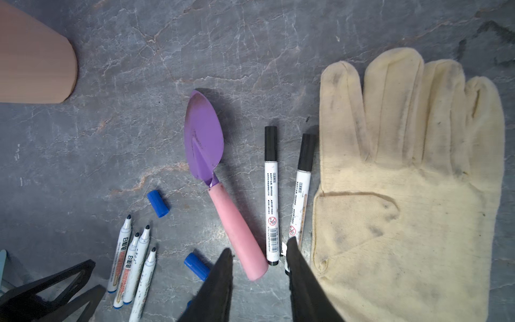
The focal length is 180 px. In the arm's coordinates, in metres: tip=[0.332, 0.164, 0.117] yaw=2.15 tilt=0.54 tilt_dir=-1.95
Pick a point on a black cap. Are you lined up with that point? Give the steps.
Black cap: pixel (308, 138)
Going straight down, the gripper lands at: (290, 202)
Offset right in the image ≈ 0.019 m
Offset up in the image ≈ 0.063 m
Image right, in the arm's axes = (cos(yaw), sin(yaw)) = (cos(2.15), sin(2.15)) = (-0.547, 0.837)
Image up, in the arm's axes = (-sin(yaw), cos(yaw)) = (-0.837, -0.547)
Move = offset right × image right + offset up × image up = 0.019 × (-0.547, 0.837) + 0.063 × (-0.837, -0.547) = (-0.063, -0.019) m
Target = tip + move = (0.332, 0.164) + (-0.063, -0.019) = (0.269, 0.145) m
Distance to move = √((-0.063)² + (-0.019)²) = 0.066 m
Lined up (within 0.02 m)? 0.066 ≥ 0.02, so no
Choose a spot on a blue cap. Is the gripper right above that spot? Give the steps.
Blue cap: pixel (161, 209)
Going straight down, the gripper lands at: (290, 202)
Offset right in the image ≈ -0.169 m
Offset up in the image ≈ -0.021 m
Image right, in the arm's axes = (cos(yaw), sin(yaw)) = (cos(2.15), sin(2.15)) = (-0.547, 0.837)
Image up, in the arm's axes = (-sin(yaw), cos(yaw)) = (-0.837, -0.547)
Move = offset right × image right + offset up × image up = -0.169 × (-0.547, 0.837) + (-0.021) × (-0.837, -0.547) = (0.110, -0.130) m
Target = tip + move = (0.332, 0.164) + (0.110, -0.130) = (0.442, 0.034) m
Distance to move = √(0.110² + (-0.130)²) = 0.170 m
Lined up (within 0.02 m)? 0.170 ≥ 0.02, so no
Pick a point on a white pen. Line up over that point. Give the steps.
White pen: pixel (124, 236)
Going straight down, the gripper lands at: (290, 202)
Offset right in the image ≈ -0.241 m
Offset up in the image ≈ -0.065 m
Image right, in the arm's axes = (cos(yaw), sin(yaw)) = (cos(2.15), sin(2.15)) = (-0.547, 0.837)
Image up, in the arm's axes = (-sin(yaw), cos(yaw)) = (-0.837, -0.547)
Move = offset right × image right + offset up × image up = -0.241 × (-0.547, 0.837) + (-0.065) × (-0.837, -0.547) = (0.186, -0.166) m
Target = tip + move = (0.332, 0.164) + (0.186, -0.166) = (0.518, -0.002) m
Distance to move = √(0.186² + (-0.166)²) = 0.249 m
Lined up to begin with (within 0.02 m)? 0.249 ≥ 0.02, so no
